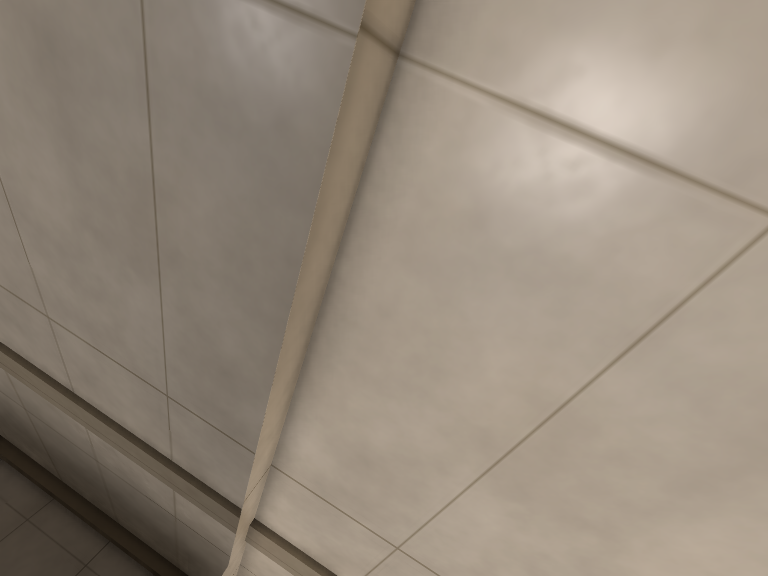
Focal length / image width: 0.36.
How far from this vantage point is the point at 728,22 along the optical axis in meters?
0.15

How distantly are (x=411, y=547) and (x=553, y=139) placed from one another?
58.1 centimetres

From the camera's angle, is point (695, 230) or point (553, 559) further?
point (553, 559)

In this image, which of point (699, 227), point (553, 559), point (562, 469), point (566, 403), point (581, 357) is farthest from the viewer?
point (553, 559)

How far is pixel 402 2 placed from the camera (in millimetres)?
176

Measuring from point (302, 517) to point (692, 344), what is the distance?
647 mm

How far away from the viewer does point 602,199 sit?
199 millimetres

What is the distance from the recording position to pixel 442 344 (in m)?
0.29

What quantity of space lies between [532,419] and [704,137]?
0.25m

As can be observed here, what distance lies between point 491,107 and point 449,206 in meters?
0.07

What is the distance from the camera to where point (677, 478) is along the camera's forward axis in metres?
0.26

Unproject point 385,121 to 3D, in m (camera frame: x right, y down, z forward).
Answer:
(0.001, -0.124, 0.225)

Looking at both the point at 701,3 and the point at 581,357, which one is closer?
the point at 701,3

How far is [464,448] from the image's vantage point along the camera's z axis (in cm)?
34.1

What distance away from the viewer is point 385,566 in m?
0.53

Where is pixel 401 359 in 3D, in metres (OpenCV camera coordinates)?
(0.018, 0.075, 0.318)

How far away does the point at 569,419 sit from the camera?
0.28 meters

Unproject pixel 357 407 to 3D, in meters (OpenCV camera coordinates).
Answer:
(-0.033, 0.149, 0.376)

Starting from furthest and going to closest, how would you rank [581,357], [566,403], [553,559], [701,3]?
[553,559]
[566,403]
[581,357]
[701,3]

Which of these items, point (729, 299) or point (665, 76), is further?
point (729, 299)

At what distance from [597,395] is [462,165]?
224 mm

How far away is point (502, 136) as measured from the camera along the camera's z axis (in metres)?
0.20

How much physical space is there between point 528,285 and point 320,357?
0.24m
